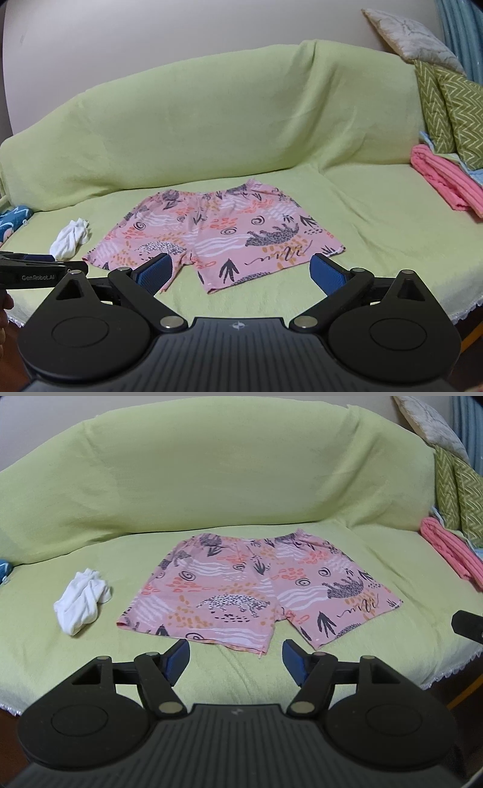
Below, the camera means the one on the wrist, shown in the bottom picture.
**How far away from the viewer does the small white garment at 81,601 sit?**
38.5 centimetres

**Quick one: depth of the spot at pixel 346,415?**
50.1 centimetres

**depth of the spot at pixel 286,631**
37.6 centimetres

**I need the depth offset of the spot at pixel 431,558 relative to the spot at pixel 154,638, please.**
22.4 centimetres

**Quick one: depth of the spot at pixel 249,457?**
57.4 centimetres

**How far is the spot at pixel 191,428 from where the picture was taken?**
50.8 centimetres

